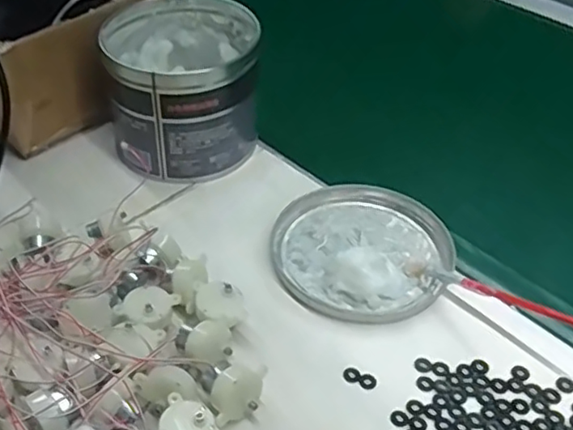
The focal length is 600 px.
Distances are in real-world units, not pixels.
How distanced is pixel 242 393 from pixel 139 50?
1.114ft

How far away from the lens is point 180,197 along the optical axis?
50.2 cm

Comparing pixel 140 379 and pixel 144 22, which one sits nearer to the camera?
pixel 140 379

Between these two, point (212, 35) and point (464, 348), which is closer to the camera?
point (464, 348)

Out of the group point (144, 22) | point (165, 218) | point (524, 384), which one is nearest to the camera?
point (524, 384)

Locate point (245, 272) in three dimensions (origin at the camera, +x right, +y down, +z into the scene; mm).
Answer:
(-31, 43, 445)

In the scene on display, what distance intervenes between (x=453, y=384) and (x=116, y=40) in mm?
383

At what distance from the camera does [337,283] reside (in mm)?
439

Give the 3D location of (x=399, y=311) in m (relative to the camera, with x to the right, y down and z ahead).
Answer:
(0.077, 0.068, 0.431)

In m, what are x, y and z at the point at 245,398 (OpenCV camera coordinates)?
(-0.024, 0.109, 0.351)

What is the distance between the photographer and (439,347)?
0.410m

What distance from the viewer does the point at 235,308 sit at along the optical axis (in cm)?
39.5

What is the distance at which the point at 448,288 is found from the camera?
444 millimetres

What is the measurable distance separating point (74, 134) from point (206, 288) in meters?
0.238

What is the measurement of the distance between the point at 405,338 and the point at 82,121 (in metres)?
0.341

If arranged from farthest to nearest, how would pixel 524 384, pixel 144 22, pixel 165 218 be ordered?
pixel 144 22, pixel 165 218, pixel 524 384

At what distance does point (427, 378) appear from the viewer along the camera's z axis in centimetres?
39.2

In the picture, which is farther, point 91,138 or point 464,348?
point 91,138

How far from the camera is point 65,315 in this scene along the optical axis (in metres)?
0.347

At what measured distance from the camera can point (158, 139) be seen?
48.6 cm

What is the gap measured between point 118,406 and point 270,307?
0.137 m

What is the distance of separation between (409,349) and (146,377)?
175 millimetres

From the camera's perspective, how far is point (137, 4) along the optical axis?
52.3cm
